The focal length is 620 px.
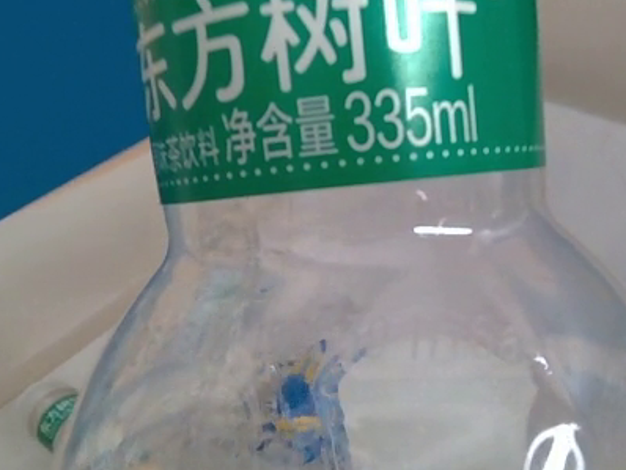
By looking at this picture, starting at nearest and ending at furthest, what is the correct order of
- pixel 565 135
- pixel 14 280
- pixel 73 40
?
pixel 73 40, pixel 14 280, pixel 565 135

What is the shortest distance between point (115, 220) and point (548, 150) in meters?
0.425

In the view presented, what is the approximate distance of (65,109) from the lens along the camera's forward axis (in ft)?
1.458

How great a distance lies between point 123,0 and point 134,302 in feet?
0.777

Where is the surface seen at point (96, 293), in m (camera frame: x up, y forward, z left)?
(-0.048, 0.516, 0.173)

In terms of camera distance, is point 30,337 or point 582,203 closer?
point 30,337

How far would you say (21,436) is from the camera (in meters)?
0.456

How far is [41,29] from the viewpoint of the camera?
0.415 meters

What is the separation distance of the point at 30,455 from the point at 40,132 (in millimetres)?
222

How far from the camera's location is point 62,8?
0.420 metres

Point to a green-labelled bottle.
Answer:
(360, 382)

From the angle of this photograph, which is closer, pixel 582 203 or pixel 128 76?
pixel 128 76

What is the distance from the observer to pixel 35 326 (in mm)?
486

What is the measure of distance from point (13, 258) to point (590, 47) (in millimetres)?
639

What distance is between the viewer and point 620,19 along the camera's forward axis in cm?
67.0

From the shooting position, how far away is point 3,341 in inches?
18.65

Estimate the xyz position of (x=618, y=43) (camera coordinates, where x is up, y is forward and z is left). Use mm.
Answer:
(218, 684, -346)

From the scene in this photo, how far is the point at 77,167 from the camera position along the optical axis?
466 mm
